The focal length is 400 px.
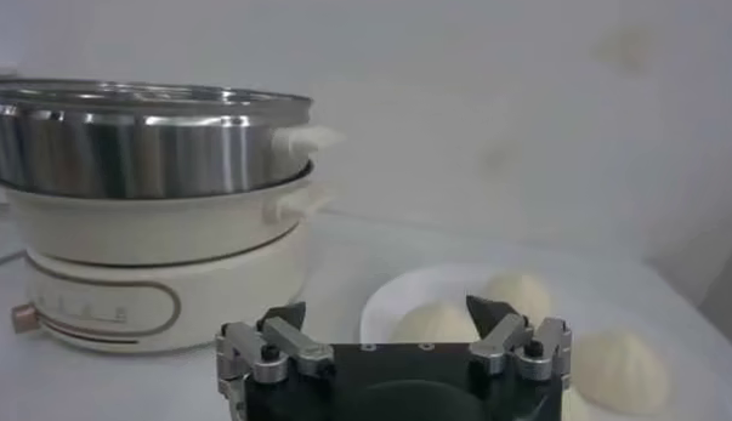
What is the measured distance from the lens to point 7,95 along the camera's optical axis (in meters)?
0.295

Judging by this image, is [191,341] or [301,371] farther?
[191,341]

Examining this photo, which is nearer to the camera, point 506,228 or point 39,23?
point 506,228

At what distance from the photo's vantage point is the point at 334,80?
0.691m

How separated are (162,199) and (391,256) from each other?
36.1cm

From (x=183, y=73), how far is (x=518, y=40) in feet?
1.965

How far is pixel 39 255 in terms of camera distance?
33.5cm

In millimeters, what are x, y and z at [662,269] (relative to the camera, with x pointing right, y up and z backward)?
(482, -97, -643)

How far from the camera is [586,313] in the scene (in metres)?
0.472

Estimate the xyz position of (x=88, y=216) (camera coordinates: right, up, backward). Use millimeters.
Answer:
(-212, -5, -307)

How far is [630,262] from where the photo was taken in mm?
642

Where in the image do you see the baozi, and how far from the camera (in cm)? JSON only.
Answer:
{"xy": [433, 323], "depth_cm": 36.5}

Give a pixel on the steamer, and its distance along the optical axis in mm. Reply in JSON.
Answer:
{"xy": [137, 135], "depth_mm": 291}

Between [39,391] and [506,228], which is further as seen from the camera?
[506,228]

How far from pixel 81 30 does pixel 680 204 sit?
1.122m

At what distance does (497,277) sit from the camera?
0.507 meters

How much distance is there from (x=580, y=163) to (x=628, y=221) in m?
0.123

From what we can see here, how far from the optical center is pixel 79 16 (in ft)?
2.617

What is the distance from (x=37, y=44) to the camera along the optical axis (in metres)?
0.839
